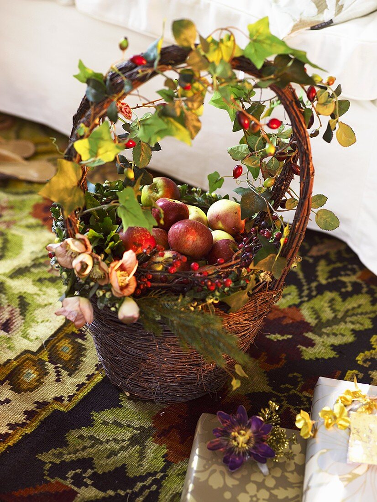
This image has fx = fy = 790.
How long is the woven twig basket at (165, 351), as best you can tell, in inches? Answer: Roughly 20.1 inches at its longest.
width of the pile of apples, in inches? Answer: About 7.2 inches.
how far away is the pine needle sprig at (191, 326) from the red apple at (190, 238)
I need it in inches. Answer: Around 6.5 inches, point to point.
